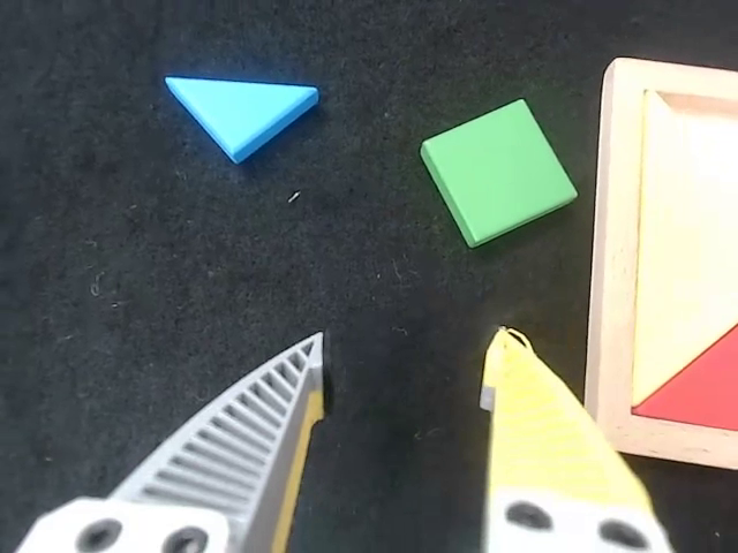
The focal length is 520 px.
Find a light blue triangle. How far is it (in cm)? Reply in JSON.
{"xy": [241, 110], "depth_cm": 16.0}
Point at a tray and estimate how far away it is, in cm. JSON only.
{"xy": [611, 252], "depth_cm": 15.5}
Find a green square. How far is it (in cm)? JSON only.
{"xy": [498, 169], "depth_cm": 15.6}
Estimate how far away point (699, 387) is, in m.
0.150
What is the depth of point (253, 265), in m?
0.159
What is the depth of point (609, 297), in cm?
15.3
